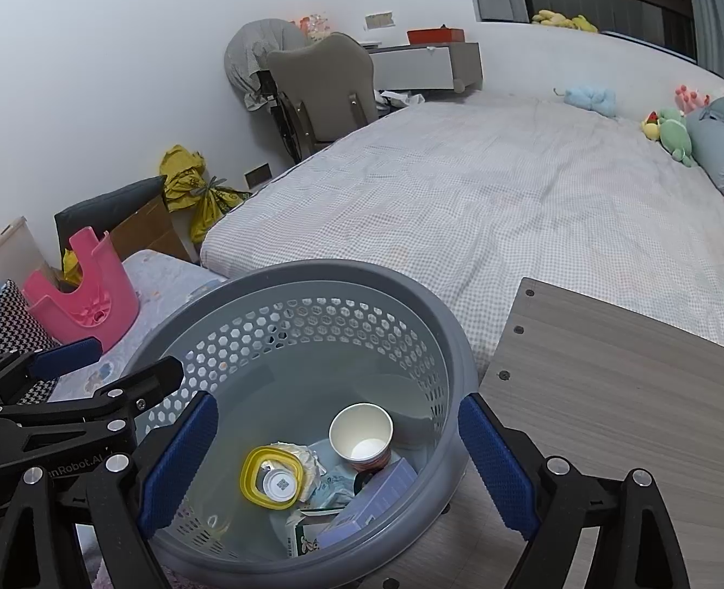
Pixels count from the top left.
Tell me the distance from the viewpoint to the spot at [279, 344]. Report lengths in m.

I'd say 0.34 m.

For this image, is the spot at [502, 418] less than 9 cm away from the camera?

no

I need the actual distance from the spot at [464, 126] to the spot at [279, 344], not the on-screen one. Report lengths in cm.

Looks like 90 cm.

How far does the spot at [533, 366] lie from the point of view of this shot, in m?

0.20 m from the camera.

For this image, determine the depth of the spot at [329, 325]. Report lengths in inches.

I'd estimate 13 in.

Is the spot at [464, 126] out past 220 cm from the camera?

no

